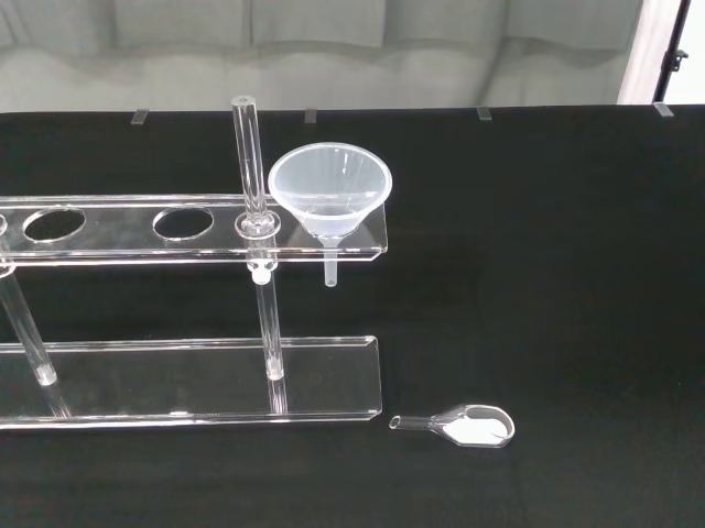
Operator: Find the distance between the funnel and the camera. It may not be in the frame, in which case answer "N/A".
Robot: 52.1 cm
Operator: Which one is more in the foreground, the spot at pixel (263, 129) or the spot at pixel (331, 362)?
Robot: The spot at pixel (331, 362)
